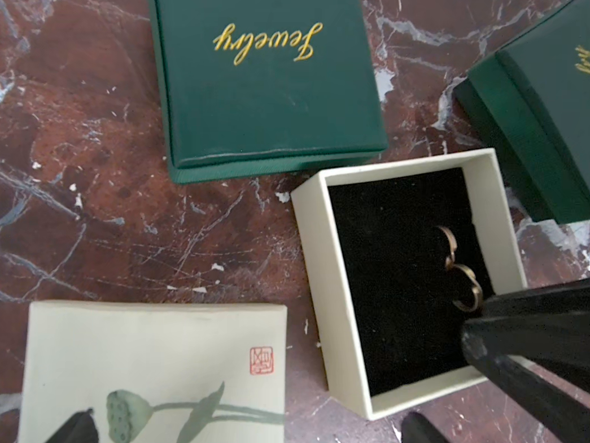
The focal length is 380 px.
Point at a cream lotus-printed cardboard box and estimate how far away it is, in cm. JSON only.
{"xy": [177, 372], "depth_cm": 12.9}
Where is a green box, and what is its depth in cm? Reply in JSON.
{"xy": [565, 99], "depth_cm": 17.5}
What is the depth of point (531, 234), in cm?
20.5
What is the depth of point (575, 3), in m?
0.189
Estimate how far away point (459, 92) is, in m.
0.201
